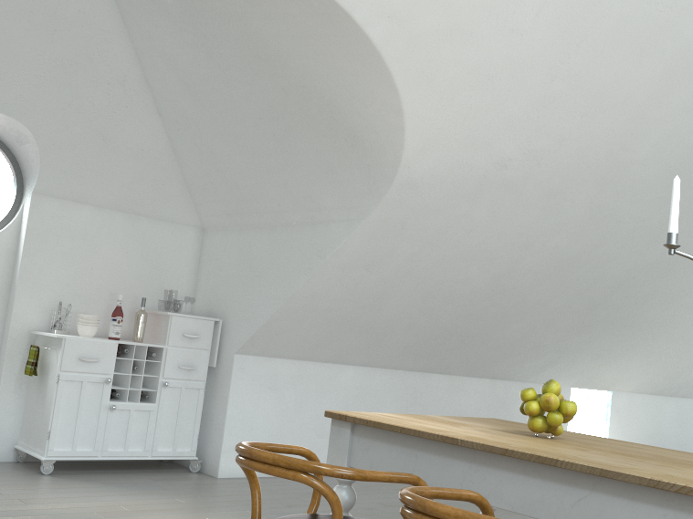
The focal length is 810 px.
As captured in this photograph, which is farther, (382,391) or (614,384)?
(614,384)

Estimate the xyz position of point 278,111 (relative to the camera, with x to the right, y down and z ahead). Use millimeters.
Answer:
(-418, -909, 5010)

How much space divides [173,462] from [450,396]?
261 cm

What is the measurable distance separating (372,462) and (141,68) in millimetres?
3490

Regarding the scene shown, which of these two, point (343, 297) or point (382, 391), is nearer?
point (343, 297)

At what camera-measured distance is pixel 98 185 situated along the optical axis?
19.7 feet

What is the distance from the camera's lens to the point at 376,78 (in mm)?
4290

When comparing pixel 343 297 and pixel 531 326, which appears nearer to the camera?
pixel 343 297

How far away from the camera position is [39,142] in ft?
18.2

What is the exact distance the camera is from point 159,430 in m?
5.88

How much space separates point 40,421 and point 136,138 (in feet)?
6.70

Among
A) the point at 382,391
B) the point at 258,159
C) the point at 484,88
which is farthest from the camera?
the point at 382,391

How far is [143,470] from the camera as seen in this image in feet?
19.5

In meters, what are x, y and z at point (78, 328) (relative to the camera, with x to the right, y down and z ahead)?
(-1.86, 0.48, 5.74)

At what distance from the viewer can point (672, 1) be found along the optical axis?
14.3 ft

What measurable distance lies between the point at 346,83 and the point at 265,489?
2.92 m

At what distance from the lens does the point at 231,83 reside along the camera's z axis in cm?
499

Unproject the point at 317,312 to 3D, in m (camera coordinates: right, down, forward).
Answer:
(-0.21, 0.39, 5.92)

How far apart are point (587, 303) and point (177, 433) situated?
371cm

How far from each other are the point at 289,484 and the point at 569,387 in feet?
13.2

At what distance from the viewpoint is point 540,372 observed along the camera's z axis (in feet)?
26.9

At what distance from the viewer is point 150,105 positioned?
222 inches

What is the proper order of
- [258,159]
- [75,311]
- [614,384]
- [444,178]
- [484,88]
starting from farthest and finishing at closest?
[614,384] > [75,311] > [258,159] > [444,178] > [484,88]
